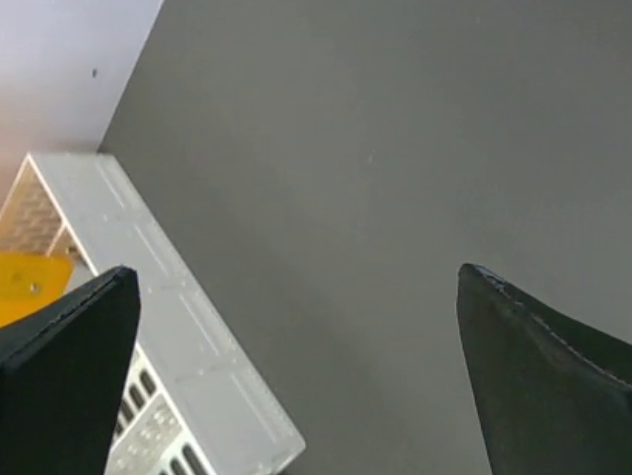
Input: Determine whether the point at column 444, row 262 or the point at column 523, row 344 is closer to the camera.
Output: point at column 523, row 344
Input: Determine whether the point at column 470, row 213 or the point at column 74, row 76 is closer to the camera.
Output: point at column 470, row 213
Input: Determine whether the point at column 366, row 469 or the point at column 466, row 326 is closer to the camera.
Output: point at column 466, row 326
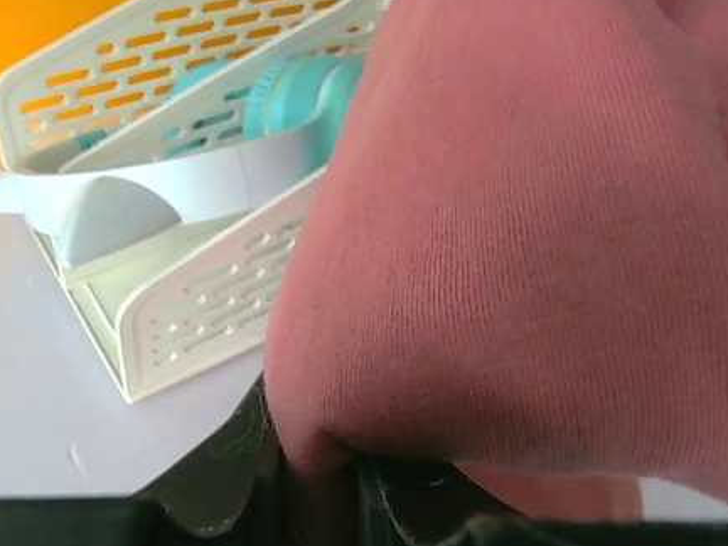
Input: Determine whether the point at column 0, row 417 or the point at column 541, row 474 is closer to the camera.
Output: point at column 541, row 474
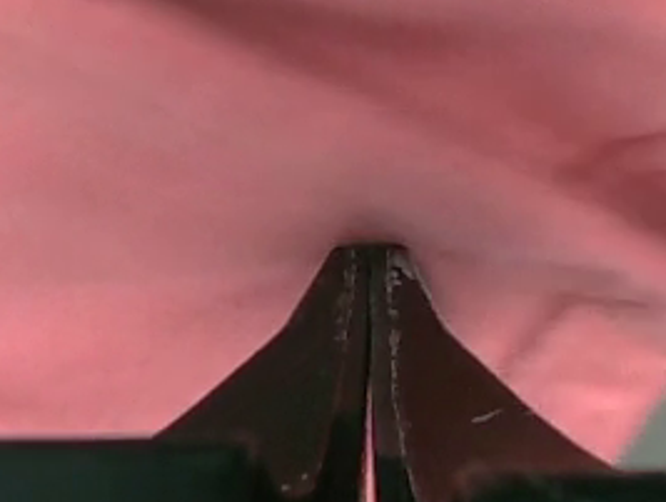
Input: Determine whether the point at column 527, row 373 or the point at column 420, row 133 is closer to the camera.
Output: point at column 420, row 133
